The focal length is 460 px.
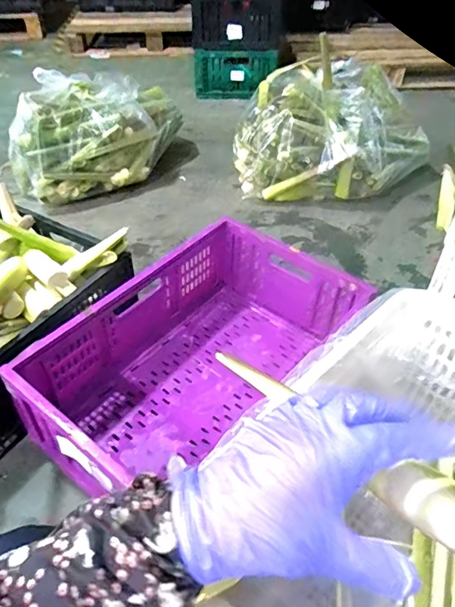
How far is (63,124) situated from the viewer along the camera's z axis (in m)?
1.40

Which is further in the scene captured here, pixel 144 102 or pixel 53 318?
pixel 144 102

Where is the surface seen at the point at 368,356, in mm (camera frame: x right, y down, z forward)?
(241, 90, 792)

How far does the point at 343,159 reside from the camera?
1.43m

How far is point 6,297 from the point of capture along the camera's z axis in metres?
0.82

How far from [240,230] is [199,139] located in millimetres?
1009

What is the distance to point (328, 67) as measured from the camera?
145.5 cm

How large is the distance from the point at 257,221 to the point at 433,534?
1.27 meters

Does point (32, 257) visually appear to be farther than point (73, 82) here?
No

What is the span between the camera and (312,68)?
65.54 inches

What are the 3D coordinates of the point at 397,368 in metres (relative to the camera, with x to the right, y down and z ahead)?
(0.301, 0.115, 0.820)

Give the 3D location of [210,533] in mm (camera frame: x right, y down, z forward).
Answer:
(-9, 122, 245)

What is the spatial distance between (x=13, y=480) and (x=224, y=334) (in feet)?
1.74

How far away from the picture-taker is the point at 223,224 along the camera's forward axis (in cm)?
105.6

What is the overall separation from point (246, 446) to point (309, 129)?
1.35 metres

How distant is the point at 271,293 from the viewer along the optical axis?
3.684 ft

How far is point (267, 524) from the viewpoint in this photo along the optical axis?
0.25m

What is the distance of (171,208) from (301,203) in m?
0.43

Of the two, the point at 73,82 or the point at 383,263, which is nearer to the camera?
the point at 383,263

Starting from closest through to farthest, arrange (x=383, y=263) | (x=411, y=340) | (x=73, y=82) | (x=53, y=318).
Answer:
(x=411, y=340) → (x=53, y=318) → (x=383, y=263) → (x=73, y=82)

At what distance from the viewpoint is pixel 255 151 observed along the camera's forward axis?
1.50 meters

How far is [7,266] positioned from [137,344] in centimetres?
30.7

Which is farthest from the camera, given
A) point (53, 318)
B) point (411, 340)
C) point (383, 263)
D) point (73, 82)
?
point (73, 82)
